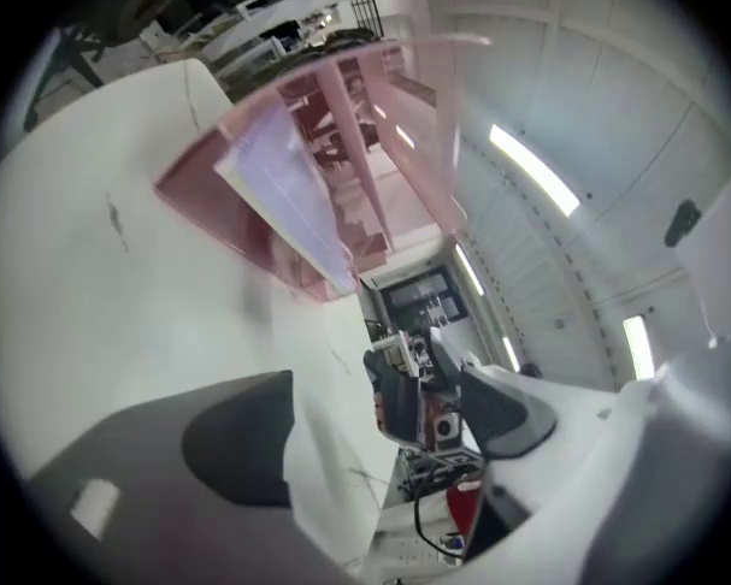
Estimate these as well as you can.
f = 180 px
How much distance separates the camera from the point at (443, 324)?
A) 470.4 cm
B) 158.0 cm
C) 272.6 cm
A) 470.4 cm
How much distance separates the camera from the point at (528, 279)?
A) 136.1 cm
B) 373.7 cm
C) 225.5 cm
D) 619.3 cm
C) 225.5 cm
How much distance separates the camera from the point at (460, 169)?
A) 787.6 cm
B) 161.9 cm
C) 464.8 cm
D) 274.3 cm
D) 274.3 cm
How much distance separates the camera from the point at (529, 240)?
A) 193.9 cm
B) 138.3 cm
A) 193.9 cm
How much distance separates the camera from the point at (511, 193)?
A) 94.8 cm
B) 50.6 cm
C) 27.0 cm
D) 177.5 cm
D) 177.5 cm
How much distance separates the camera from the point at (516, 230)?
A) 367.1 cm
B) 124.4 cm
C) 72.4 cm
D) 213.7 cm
D) 213.7 cm
